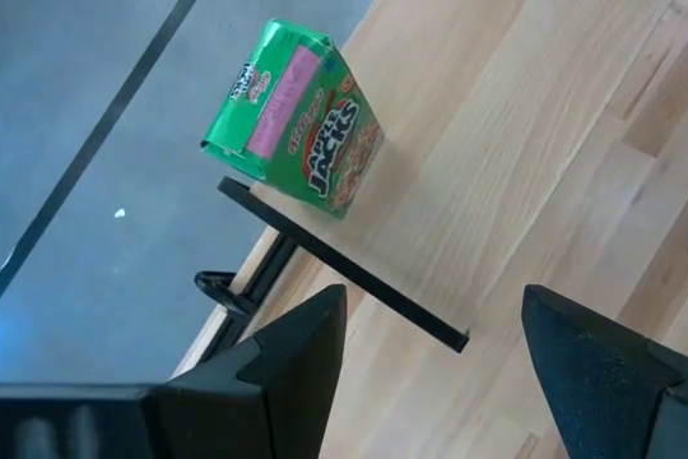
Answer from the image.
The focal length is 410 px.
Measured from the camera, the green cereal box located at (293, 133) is 20.1cm away.
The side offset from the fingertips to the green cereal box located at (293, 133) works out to 6.4cm to the left.
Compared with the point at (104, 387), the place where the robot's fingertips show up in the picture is higher.
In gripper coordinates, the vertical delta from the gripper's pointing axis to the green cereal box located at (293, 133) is 3.2cm up.
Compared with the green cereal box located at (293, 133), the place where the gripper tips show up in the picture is lower.
